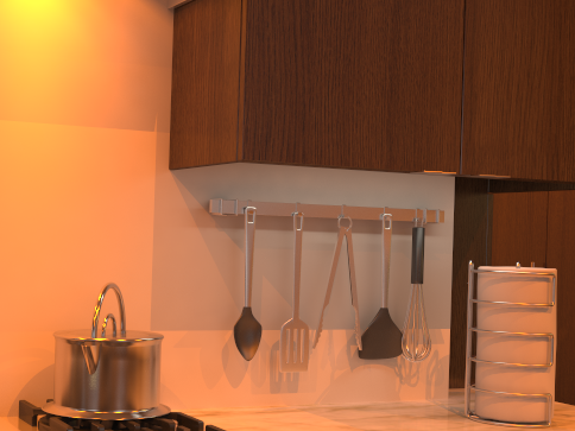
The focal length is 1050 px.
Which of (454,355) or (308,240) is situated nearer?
(308,240)

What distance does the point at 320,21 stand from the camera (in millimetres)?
1803

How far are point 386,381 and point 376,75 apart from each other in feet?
2.31

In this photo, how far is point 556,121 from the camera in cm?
206

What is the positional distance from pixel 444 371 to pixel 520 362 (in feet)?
1.11

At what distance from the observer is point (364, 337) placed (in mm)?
2164

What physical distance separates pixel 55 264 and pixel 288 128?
0.49m

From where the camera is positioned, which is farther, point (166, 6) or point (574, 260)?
point (574, 260)

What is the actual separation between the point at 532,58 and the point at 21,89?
3.12 ft

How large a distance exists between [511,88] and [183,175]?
2.07 ft

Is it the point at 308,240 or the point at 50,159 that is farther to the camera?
the point at 308,240

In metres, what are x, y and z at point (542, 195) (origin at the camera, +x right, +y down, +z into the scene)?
(0.99, -0.08, 4.23)

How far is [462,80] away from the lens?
195 cm

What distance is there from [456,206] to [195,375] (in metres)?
0.81

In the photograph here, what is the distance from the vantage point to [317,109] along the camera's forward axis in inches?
70.8

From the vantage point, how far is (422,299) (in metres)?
2.21

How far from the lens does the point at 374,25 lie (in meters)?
1.86

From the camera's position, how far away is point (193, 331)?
2014 mm

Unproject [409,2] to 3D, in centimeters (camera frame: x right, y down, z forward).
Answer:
(21, -37, 189)

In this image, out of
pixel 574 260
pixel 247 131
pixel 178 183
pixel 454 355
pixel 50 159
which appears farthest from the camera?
pixel 574 260

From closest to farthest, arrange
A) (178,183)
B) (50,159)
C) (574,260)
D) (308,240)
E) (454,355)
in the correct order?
(50,159)
(178,183)
(308,240)
(454,355)
(574,260)

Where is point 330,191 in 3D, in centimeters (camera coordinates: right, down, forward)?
(9, -5, 217)

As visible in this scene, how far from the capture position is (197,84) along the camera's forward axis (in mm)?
1891
